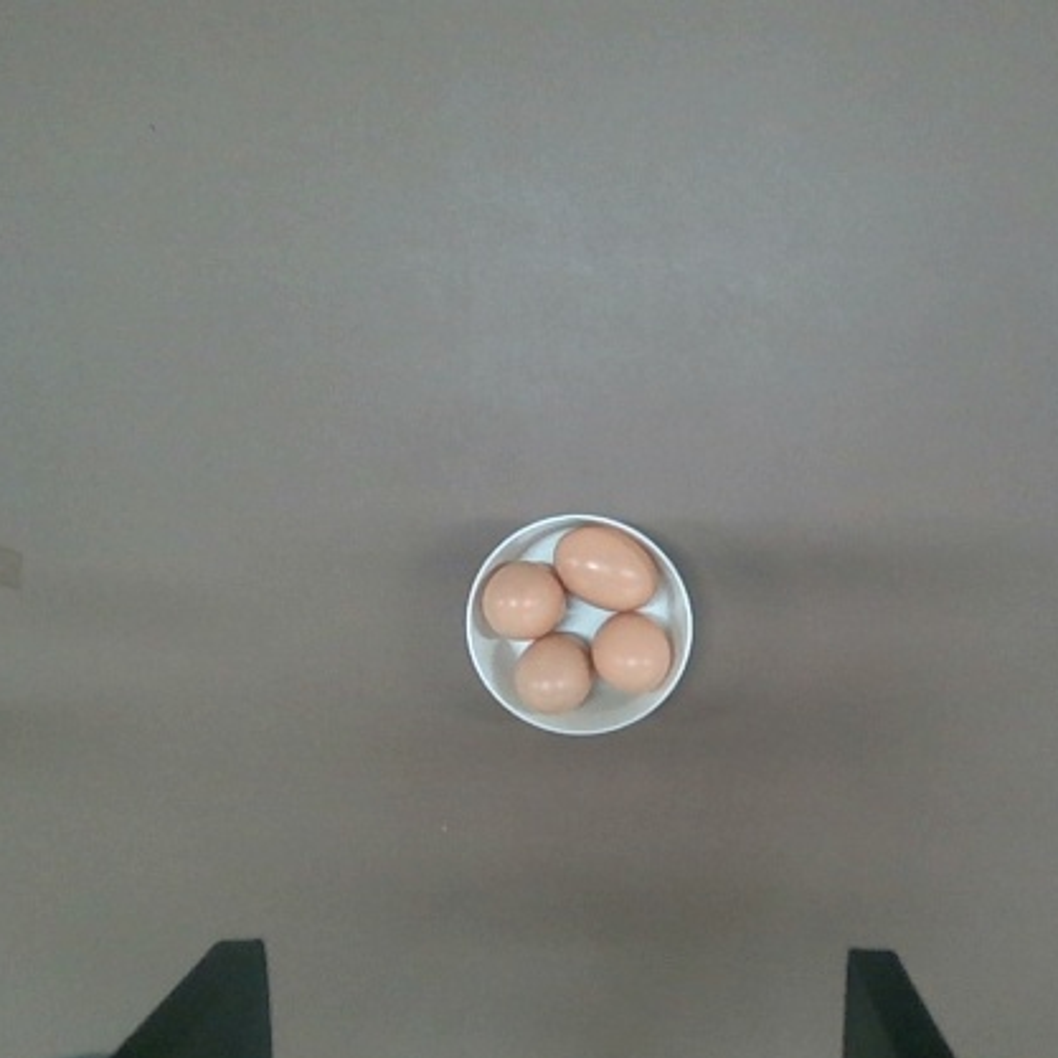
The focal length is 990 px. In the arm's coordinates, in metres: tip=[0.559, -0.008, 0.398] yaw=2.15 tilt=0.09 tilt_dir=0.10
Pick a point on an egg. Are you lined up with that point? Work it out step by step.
Egg: pixel (605, 564)
Spot straight below the gripper: (632, 592)
Offset right in the picture ≈ -0.014 m
Offset up in the picture ≈ 0.015 m
Picture right, in the arm's axes = (cos(yaw), sin(yaw)) = (cos(2.15), sin(2.15)) = (-0.547, 0.837)
Picture up, in the arm's axes = (-sin(yaw), cos(yaw)) = (-0.837, -0.547)
Move = offset right · picture right + offset up · picture up = -0.014 · (-0.547, 0.837) + 0.015 · (-0.837, -0.547) = (-0.005, -0.020) m
New position = tip + move = (0.559, -0.008) + (-0.005, -0.020) = (0.554, -0.028) m
Distance to move = √((-0.005)² + (-0.020)²) = 0.021 m
Lined up (within 0.02 m)? 0.021 ≥ 0.02, so no
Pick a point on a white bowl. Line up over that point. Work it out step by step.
White bowl: pixel (610, 709)
Spot straight below the gripper: (632, 592)
Offset right in the picture ≈ -0.013 m
Offset up in the picture ≈ -0.066 m
Picture right, in the arm's axes = (cos(yaw), sin(yaw)) = (cos(2.15), sin(2.15)) = (-0.547, 0.837)
Picture up, in the arm's axes = (-sin(yaw), cos(yaw)) = (-0.837, -0.547)
Move = offset right · picture right + offset up · picture up = -0.013 · (-0.547, 0.837) + (-0.066) · (-0.837, -0.547) = (0.062, 0.025) m
New position = tip + move = (0.559, -0.008) + (0.062, 0.025) = (0.621, 0.017) m
Distance to move = √(0.062² + 0.025²) = 0.067 m
Lined up before moving (within 0.02 m)? 0.067 ≥ 0.02, so no
